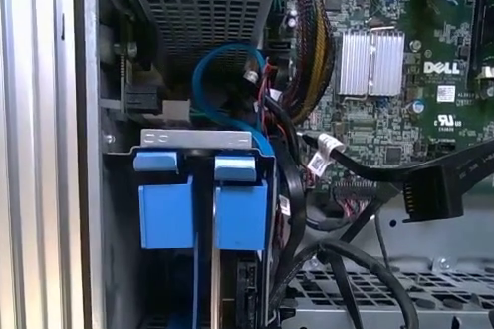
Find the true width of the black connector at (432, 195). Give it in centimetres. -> 1.4 centimetres
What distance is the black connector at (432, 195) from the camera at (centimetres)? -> 10.1 centimetres
